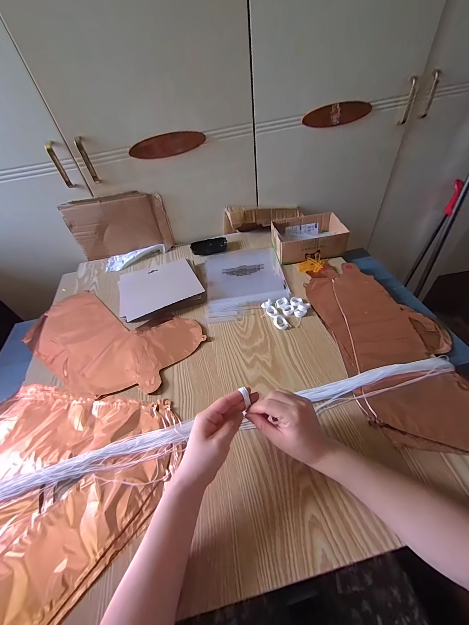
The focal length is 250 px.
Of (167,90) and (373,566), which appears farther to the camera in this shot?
(167,90)

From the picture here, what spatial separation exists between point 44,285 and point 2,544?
92.8 cm

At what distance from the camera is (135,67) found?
0.552m

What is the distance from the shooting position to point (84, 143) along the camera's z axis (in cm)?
61.1

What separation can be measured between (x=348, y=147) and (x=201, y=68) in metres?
0.504

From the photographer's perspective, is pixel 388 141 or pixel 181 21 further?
pixel 388 141

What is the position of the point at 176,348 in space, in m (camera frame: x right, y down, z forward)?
(-0.125, 0.078, 0.544)

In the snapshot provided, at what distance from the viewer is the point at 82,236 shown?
763 millimetres

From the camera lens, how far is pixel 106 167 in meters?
0.654

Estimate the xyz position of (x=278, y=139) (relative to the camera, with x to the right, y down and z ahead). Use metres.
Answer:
(0.140, -0.548, 0.795)

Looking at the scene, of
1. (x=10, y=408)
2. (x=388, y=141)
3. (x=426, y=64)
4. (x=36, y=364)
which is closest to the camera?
(x=10, y=408)

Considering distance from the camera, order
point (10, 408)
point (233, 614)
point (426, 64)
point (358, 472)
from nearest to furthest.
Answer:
point (358, 472), point (233, 614), point (10, 408), point (426, 64)

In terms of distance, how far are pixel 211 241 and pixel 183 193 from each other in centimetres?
15.8

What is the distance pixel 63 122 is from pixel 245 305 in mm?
599

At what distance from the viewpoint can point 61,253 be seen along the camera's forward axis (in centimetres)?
107.2

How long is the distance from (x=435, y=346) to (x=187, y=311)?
1.768ft

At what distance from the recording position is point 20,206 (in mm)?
932

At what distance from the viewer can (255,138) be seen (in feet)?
2.281

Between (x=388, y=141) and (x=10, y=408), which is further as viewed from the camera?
(x=388, y=141)

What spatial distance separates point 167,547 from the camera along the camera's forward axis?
276mm

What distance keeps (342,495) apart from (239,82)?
85.8cm

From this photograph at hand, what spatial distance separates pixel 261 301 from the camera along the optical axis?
61.4 centimetres

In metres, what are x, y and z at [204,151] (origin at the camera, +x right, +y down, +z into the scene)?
(-0.082, -0.439, 0.684)
